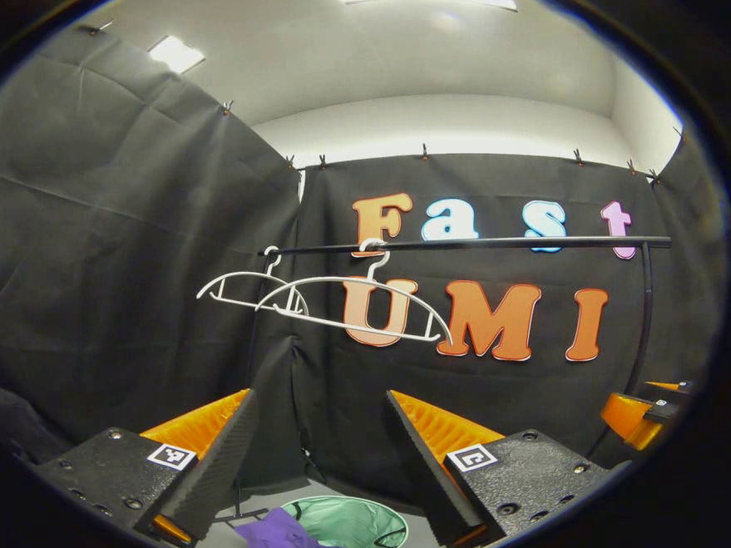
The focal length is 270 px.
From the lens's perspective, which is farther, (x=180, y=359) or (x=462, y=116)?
(x=462, y=116)

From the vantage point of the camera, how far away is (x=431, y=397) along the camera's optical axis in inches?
35.19

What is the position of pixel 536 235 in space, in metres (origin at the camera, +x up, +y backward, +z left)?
(0.160, -0.864, -0.670)

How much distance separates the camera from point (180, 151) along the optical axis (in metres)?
0.619

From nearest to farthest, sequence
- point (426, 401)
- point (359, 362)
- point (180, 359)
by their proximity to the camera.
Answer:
point (180, 359) < point (426, 401) < point (359, 362)

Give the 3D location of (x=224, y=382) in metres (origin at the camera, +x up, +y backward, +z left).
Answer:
(-0.465, -0.811, 0.508)

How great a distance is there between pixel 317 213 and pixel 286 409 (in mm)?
1106

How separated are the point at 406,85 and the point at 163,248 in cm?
232.7

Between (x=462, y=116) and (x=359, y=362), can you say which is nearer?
(x=359, y=362)

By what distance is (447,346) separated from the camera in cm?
90.4

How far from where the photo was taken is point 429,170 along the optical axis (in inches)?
43.69

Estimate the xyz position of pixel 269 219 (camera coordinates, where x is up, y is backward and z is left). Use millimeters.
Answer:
(279, -1121, 427)

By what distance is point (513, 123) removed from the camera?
151.2cm

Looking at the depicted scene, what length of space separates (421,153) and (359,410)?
1.366m

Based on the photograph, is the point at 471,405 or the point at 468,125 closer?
the point at 471,405

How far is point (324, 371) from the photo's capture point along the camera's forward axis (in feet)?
3.680

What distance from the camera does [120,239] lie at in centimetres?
45.5

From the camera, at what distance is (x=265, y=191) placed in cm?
108.8

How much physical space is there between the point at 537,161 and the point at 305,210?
1199 mm

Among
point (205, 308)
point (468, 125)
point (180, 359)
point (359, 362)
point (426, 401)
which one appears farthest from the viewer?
point (468, 125)

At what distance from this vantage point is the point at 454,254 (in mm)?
962

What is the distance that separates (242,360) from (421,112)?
7.504 ft

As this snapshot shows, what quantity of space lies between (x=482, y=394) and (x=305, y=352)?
802 mm
